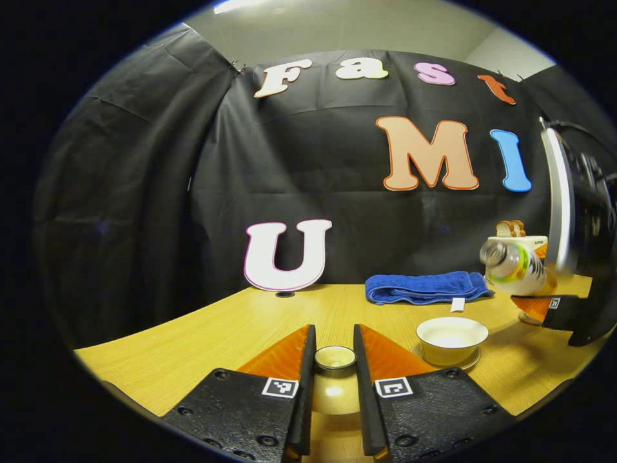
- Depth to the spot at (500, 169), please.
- Its depth is about 0.518 m.
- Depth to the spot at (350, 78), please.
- Its depth is about 0.684 m.
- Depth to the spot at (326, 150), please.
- Its depth is about 0.741 m.
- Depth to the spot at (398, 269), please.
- Its depth is about 0.694 m.
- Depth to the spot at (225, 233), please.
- Its depth is about 0.755 m.
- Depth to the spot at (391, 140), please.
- Its depth is about 0.633 m.
